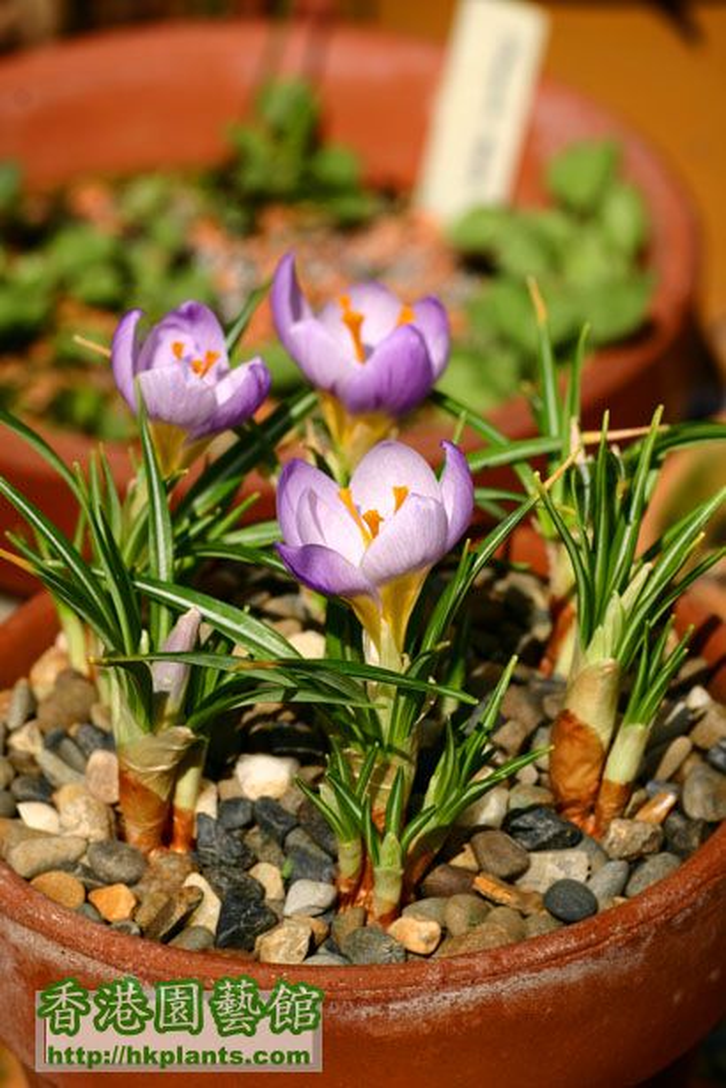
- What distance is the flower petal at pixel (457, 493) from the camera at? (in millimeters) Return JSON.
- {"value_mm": 467}
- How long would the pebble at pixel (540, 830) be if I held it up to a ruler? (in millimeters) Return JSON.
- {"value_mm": 15}
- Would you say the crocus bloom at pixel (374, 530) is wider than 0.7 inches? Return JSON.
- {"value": true}
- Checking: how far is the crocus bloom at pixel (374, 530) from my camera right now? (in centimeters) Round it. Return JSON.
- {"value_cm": 47}
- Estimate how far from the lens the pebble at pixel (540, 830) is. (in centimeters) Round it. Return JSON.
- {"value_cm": 51}
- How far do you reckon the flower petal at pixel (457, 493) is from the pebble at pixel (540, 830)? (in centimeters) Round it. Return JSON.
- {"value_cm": 8}
